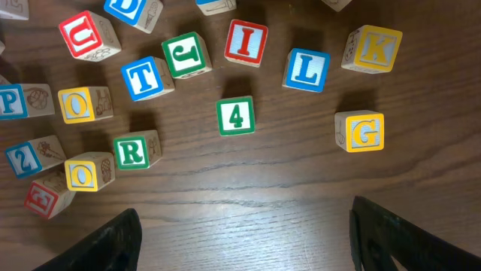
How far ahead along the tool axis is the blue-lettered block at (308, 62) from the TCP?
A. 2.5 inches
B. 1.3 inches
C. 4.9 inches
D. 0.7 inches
C. 4.9 inches
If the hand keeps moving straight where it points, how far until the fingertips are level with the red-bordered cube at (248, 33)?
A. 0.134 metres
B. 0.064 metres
A. 0.134 metres
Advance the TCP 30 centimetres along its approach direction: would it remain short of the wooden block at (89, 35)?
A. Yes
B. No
B. No
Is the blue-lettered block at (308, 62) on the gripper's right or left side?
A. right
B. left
A. right
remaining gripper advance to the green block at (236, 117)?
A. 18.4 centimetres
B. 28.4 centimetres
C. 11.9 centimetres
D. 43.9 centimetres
C. 11.9 centimetres
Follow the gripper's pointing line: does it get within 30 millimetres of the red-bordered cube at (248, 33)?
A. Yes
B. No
B. No
